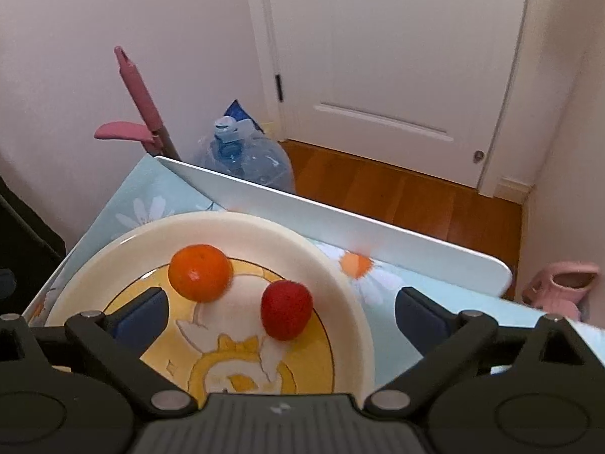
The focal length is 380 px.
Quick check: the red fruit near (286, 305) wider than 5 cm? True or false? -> False
